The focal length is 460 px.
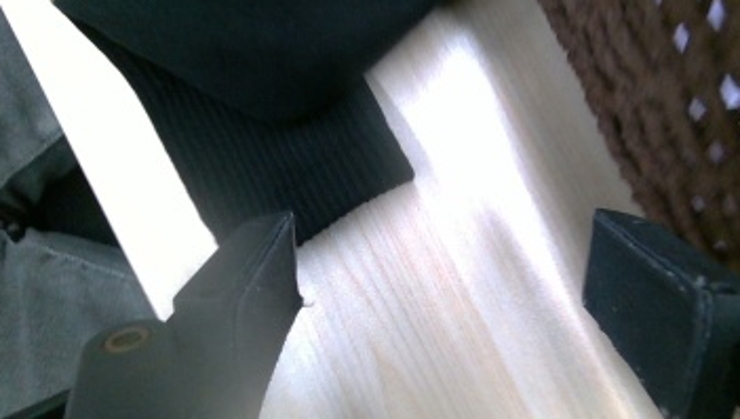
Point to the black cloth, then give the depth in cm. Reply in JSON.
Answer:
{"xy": [273, 97], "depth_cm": 15.2}

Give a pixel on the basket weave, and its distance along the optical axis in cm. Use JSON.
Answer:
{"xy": [694, 87], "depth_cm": 9.2}

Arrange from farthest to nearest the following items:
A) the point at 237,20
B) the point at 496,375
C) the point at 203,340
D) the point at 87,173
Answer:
the point at 87,173 → the point at 496,375 → the point at 237,20 → the point at 203,340

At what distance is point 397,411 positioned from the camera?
166mm

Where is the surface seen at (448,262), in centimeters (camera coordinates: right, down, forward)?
(2.8, 1.8, 15.9)

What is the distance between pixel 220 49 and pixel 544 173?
0.111 m

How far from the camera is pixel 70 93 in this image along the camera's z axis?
0.179m

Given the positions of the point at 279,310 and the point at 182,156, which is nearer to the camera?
the point at 279,310

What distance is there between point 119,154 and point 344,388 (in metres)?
0.121

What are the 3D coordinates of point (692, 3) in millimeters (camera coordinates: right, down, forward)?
(61, -39, 83)

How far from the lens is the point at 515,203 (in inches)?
6.06

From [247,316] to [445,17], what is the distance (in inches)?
4.88

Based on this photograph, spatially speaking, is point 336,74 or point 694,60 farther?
point 336,74

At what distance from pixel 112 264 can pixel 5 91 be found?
135 mm

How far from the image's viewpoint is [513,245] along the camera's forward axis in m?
0.155

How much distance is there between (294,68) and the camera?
0.481ft

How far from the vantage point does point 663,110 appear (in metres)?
0.106

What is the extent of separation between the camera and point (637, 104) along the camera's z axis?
115 mm

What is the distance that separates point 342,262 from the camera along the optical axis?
0.166 m
